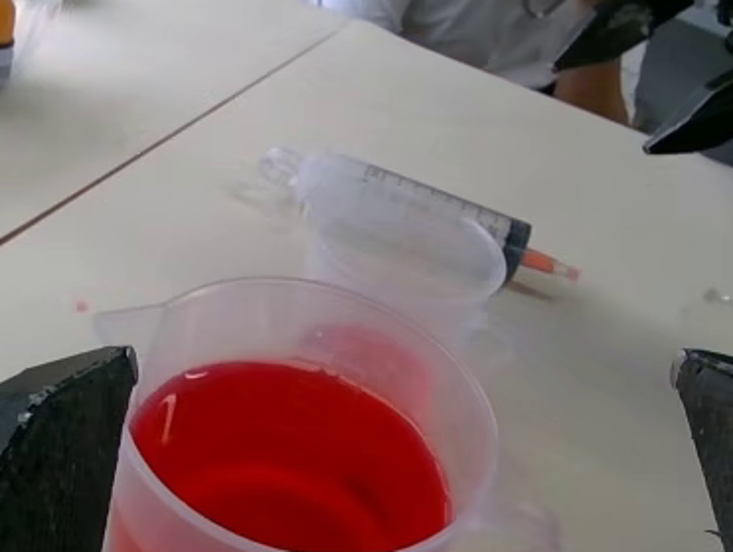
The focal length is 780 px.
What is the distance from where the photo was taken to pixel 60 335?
31.4 cm

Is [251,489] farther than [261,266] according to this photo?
No

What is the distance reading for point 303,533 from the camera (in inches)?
8.75

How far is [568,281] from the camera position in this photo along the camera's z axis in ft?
1.50

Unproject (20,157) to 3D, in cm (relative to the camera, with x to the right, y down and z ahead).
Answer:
(-18.4, -6.3, 41.0)

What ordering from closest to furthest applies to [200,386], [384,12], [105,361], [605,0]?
[105,361] < [200,386] < [605,0] < [384,12]

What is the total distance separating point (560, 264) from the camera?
1.537 feet

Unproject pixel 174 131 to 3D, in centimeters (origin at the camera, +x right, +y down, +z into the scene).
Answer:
(-11.7, -8.8, 47.6)

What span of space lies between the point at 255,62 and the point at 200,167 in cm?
18.3

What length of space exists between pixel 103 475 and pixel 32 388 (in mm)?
16

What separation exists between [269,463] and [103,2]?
0.50 metres

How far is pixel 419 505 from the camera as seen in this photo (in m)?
0.21

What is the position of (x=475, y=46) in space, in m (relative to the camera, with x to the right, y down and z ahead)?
(0.133, -0.281, 0.978)

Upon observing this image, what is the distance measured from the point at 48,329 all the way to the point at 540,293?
25.9cm

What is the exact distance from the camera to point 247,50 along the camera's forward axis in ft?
2.02

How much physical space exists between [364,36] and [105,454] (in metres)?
0.69

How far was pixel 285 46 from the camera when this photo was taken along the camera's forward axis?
2.127 feet

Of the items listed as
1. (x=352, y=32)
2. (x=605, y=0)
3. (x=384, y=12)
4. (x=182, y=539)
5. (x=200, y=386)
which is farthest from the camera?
(x=384, y=12)

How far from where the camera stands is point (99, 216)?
15.19 inches

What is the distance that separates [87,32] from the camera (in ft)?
1.83

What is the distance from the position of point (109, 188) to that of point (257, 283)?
8.92 inches

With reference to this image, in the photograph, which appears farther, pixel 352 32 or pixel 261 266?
pixel 352 32

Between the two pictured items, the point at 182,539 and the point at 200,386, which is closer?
the point at 182,539
